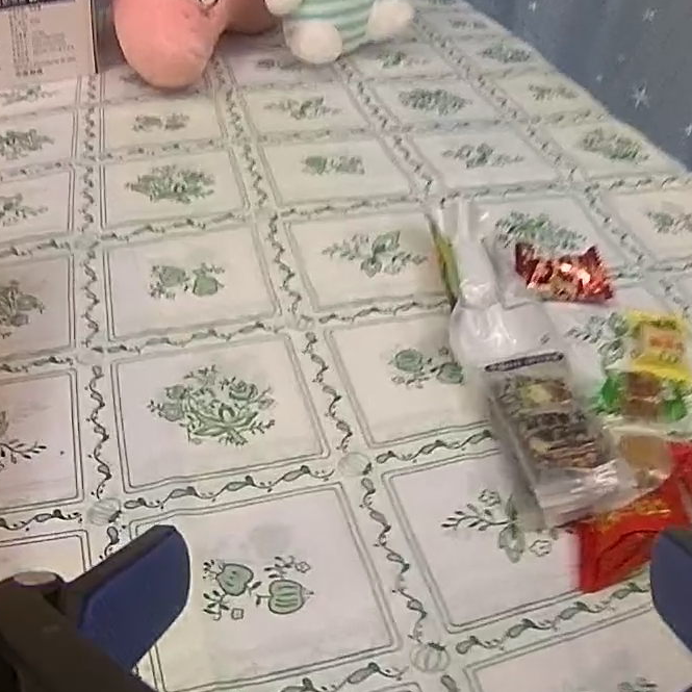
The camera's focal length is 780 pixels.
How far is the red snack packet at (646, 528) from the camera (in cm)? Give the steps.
Real span ≈ 4.4 cm
Endpoints: (579, 561), (686, 510)
Span in pixels = √((686 - 579)² + (561 - 510)²) = 119 px
Depth = focal length × real span / span in pixels = 780 × 4.4 / 119 = 28.8 cm
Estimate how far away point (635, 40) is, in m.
0.890
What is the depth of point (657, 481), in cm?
29.6
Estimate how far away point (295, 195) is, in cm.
43.7
